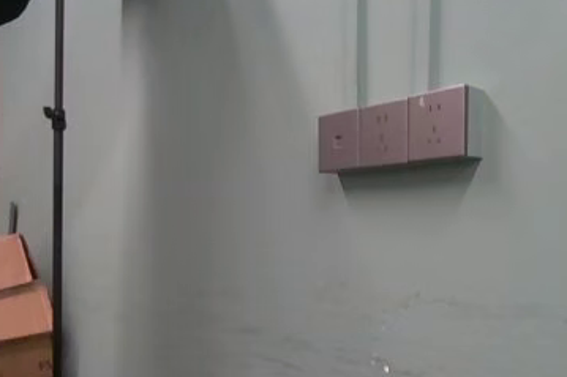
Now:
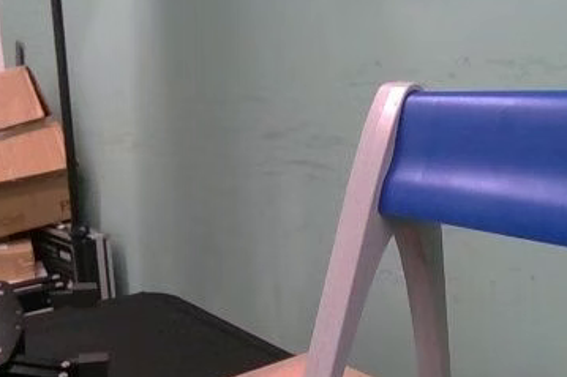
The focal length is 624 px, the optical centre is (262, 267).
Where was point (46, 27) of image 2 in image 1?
[41, 196]
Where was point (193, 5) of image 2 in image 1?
[180, 204]
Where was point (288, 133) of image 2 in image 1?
[261, 331]
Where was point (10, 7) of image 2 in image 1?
[9, 171]
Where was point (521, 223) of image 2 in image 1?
out of view
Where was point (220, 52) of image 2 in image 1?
[202, 249]
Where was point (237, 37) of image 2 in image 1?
[218, 239]
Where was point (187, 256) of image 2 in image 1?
out of view
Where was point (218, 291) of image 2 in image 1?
out of view
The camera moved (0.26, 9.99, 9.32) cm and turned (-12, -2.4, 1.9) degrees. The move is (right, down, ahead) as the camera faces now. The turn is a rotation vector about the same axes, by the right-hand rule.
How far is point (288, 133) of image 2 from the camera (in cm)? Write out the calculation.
In image 1: (261, 331)
Lens distortion: small
Corrected for the turn = (261, 331) rotated by (12, 2.4, -1.9) degrees = (287, 199)
Disparity in y = 199 - 133 = 66 px
Pixels from centre = 199 - 267 = -68 px
Depth = (focal length × move down - pixels from centre × move ahead) / disparity = (624 × 9.99 - (-68) × 9.32) / 66 = (6233.76 - (-633.76)) / 66 = 6867.52 / 66 = 104.1 cm
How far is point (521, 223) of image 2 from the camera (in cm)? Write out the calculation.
In image 1: out of view, so can't triangulate
Estimated depth ≈ 27.9 cm
